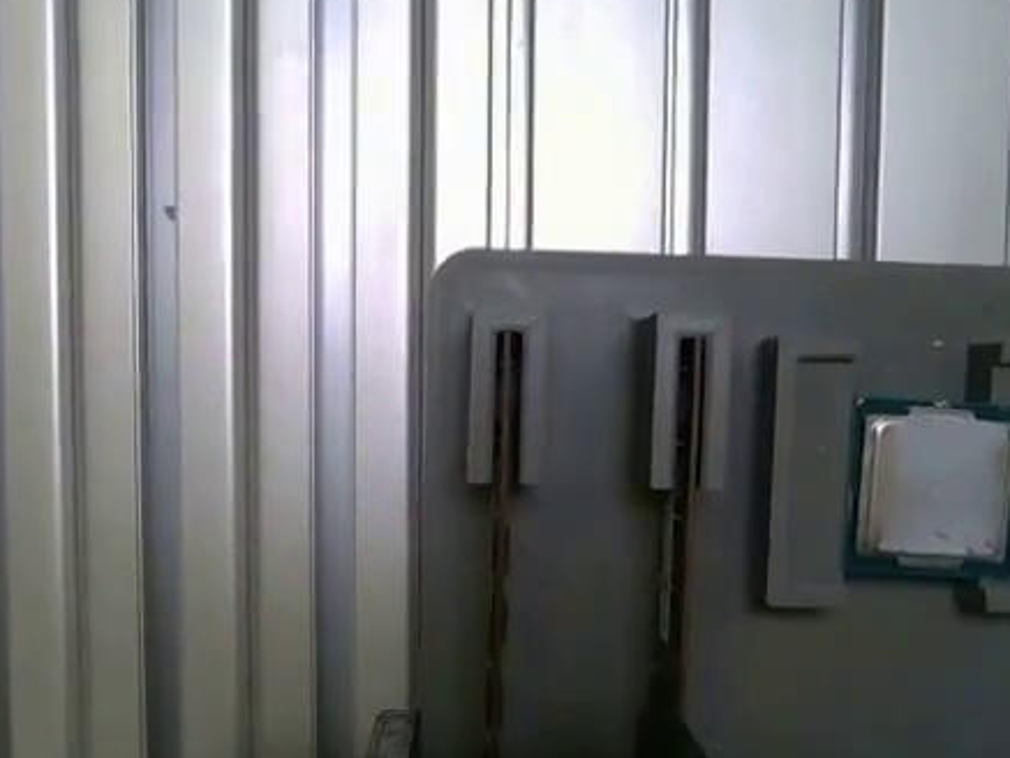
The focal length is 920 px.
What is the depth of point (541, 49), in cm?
20.3
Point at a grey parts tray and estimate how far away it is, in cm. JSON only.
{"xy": [981, 701], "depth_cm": 20.4}
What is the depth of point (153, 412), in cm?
20.8
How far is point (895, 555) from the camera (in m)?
0.191
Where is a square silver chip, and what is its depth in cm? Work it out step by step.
Pixel: (934, 463)
Opposite edges: (931, 562), (942, 410)
Apparent size = √((942 - 931)² + (562 - 410)²) = 152 px
Actual size ≈ 3.2 cm
Depth = focal length · actual size / apparent size = 920 · 3.2 / 152 = 19.4 cm
